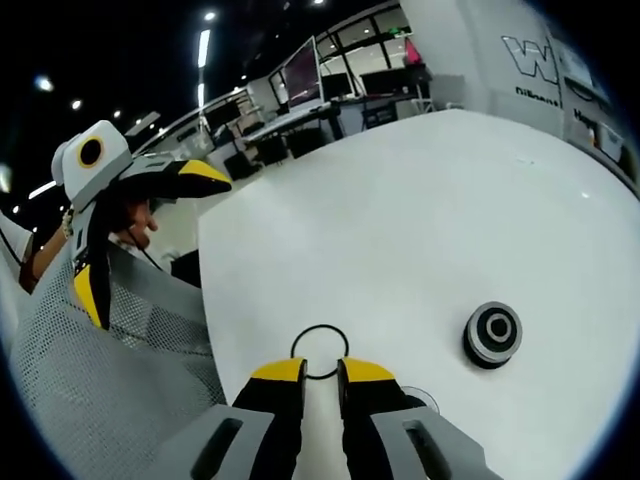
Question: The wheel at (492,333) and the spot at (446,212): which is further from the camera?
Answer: The spot at (446,212)

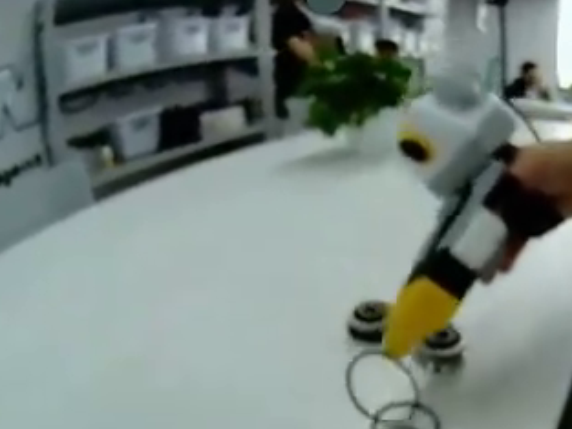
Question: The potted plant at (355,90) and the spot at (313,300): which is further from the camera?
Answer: The potted plant at (355,90)

